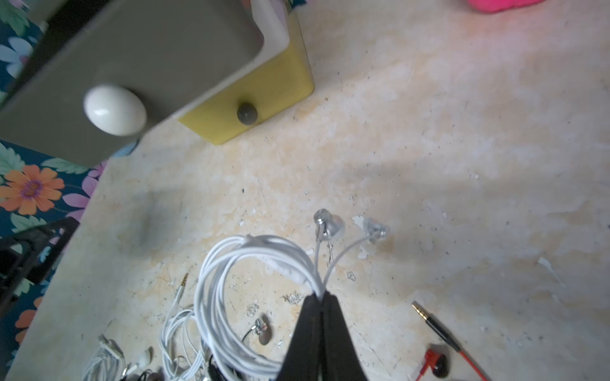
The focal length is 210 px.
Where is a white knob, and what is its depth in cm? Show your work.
Location: (115, 110)
Edge pixels: (104, 131), (125, 89)
Span in the image = sqrt((125 - 104)^2 + (131 - 89)^2) = 47 px
Physical span ≈ 2.9 cm
Distance = focal length * physical span / span in the image = 210 * 2.9 / 47 = 13.0 cm
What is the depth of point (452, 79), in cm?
23.8
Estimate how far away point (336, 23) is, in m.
0.357
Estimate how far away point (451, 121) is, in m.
0.222
